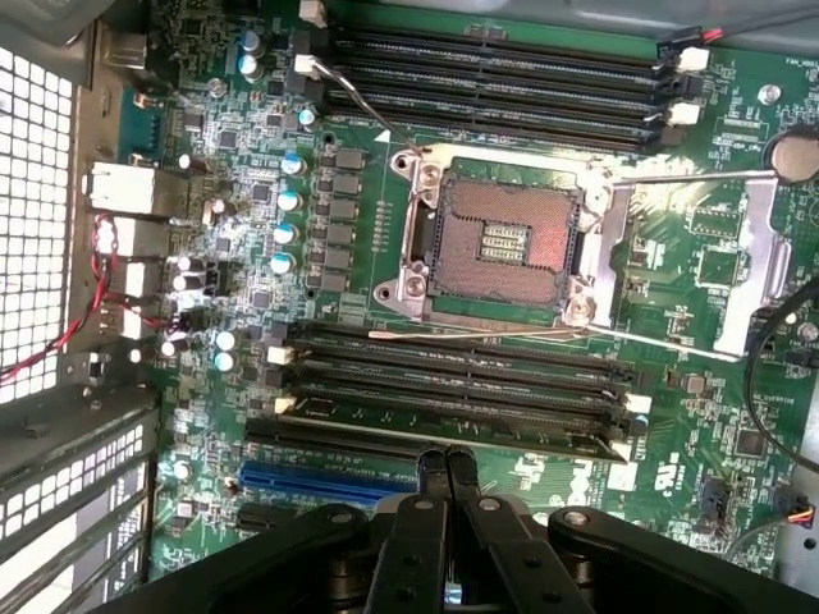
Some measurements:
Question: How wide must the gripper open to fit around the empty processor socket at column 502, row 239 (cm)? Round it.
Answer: 6 centimeters

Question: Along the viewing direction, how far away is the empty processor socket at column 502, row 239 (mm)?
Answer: 214 millimeters

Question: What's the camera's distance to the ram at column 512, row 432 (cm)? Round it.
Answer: 21 centimeters

